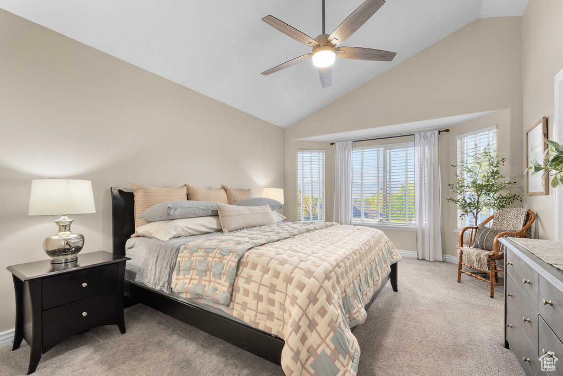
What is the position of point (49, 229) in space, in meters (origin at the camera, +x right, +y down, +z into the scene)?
(-2.04, 0.37, 2.25)

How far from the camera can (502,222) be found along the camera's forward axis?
129 inches

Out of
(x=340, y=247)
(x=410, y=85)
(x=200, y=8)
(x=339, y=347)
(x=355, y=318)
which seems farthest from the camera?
(x=410, y=85)

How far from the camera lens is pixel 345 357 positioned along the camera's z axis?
131 cm

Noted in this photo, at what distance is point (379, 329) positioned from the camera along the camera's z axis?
7.16 ft

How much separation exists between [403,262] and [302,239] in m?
2.95

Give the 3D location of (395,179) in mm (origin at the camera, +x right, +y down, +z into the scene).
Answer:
(2161, -167, 4879)

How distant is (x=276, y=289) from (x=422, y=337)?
4.71ft

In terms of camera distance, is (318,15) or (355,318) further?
(318,15)

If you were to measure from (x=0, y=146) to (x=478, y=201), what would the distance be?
5.28m

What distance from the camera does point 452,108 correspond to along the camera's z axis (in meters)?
3.86

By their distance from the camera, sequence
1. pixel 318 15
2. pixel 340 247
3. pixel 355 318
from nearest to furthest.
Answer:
pixel 355 318
pixel 340 247
pixel 318 15

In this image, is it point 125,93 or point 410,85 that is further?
point 410,85

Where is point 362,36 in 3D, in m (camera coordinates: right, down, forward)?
(1.09, -2.03, 3.44)

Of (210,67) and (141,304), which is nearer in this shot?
(141,304)

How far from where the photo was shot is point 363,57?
2.45m

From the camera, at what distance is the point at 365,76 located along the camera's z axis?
439 centimetres

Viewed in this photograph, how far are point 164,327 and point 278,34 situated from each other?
10.9 ft

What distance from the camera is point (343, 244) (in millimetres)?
2061

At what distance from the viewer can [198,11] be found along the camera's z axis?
97.3 inches

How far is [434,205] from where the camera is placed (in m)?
4.40

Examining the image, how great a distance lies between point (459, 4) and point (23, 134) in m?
4.98

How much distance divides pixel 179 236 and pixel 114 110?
1.53 metres
